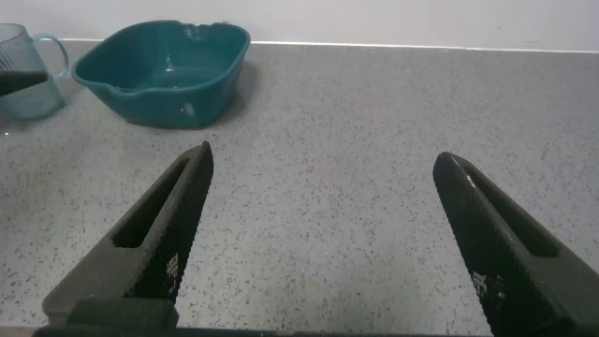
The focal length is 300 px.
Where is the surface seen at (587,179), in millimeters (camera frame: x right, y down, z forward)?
(341, 9, 354)

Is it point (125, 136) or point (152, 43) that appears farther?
point (152, 43)

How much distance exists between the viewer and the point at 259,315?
248mm

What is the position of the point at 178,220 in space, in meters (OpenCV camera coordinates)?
(-0.035, 0.014, 0.089)

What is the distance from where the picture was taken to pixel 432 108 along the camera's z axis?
0.46 metres

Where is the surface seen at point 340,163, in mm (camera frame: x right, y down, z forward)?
(53, -11, 374)

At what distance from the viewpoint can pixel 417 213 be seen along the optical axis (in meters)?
0.32

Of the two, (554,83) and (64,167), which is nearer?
(64,167)

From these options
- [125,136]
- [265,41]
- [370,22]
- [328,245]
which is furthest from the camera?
[265,41]

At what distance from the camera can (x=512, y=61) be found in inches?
22.40

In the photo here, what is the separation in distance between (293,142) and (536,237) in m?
0.34

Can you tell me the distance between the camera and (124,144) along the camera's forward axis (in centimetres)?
40.4

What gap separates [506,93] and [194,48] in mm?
524

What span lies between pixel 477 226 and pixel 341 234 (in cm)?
21.6

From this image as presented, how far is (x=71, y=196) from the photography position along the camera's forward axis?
1.115 ft

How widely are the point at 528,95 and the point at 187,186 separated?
0.57 metres

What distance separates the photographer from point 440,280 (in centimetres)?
26.8

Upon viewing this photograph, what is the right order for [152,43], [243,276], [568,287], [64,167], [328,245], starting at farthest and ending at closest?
[152,43]
[64,167]
[328,245]
[243,276]
[568,287]

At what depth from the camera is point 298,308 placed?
25.2 cm

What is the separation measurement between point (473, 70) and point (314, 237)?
0.46 meters

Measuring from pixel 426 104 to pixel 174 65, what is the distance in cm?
42.5

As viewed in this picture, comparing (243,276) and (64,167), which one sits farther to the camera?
(64,167)

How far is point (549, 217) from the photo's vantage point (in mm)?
315
